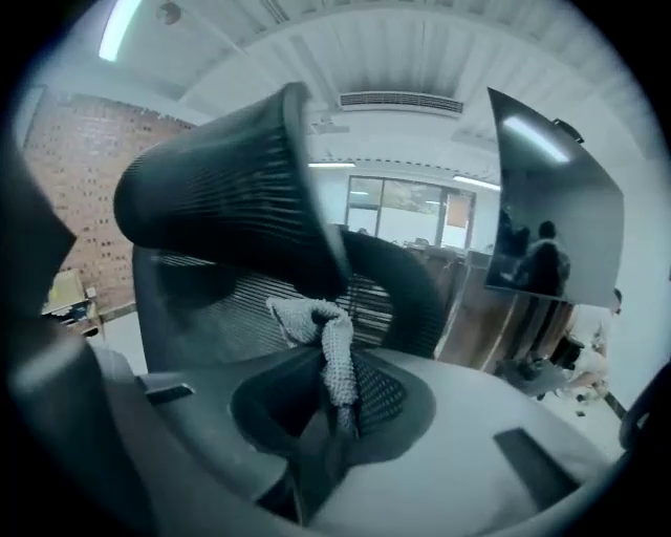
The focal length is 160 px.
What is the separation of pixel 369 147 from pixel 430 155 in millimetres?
1246

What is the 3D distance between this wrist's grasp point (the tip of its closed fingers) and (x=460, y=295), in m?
0.884

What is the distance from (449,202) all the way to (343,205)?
2.691 meters

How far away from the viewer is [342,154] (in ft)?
10.662

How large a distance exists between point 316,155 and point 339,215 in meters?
1.636

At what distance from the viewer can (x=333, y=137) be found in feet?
8.158

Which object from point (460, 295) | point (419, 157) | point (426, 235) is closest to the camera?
point (460, 295)

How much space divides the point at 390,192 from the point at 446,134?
2.181m

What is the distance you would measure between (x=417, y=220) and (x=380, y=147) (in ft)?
6.294

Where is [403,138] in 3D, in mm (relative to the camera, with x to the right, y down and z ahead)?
(1163, -2175, 2173)

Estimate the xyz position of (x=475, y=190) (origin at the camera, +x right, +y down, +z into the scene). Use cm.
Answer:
(332.8, -178.1, 282.0)

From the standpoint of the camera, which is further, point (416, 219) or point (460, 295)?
point (416, 219)

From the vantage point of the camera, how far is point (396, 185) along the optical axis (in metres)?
3.564

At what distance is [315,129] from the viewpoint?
2099 mm

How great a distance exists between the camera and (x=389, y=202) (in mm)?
3720

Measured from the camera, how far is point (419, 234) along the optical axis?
3600mm

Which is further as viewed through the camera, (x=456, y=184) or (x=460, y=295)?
(x=456, y=184)

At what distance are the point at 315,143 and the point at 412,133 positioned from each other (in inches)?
75.54

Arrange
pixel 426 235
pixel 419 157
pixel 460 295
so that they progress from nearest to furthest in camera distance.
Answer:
pixel 460 295, pixel 419 157, pixel 426 235

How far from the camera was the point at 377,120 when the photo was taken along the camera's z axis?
5.146 ft

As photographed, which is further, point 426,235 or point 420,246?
point 426,235

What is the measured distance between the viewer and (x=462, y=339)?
0.698 metres

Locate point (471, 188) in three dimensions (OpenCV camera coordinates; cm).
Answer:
(322.7, -183.0, 285.2)

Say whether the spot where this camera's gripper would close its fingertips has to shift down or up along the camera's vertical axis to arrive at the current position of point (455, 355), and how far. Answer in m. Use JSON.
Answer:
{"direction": "down", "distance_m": 0.473}

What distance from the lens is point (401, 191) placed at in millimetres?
3563

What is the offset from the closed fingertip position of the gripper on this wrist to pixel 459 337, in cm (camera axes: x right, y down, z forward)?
(70.0, 34.9, 59.7)
